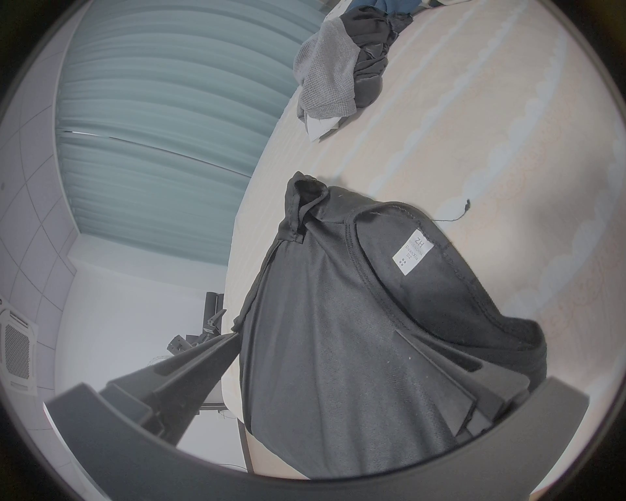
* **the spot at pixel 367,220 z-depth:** 0.156 metres
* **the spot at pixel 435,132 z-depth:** 0.108 metres
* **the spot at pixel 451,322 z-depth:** 0.081 metres
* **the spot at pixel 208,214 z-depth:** 1.766 metres
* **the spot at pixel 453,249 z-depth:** 0.090 metres
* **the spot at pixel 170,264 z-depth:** 1.973 metres
